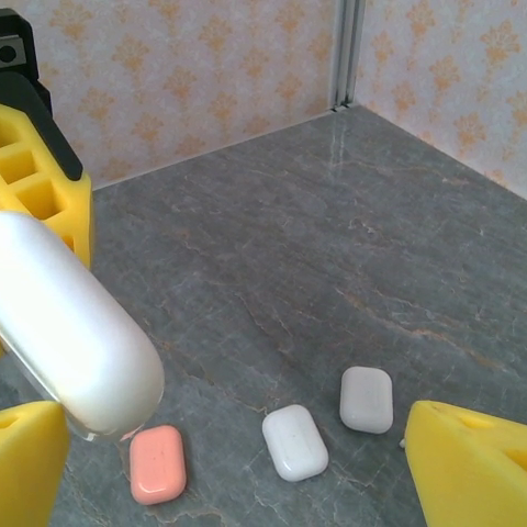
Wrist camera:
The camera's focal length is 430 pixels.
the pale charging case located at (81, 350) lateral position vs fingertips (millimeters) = left 32
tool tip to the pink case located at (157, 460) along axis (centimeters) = 18
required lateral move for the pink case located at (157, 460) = left
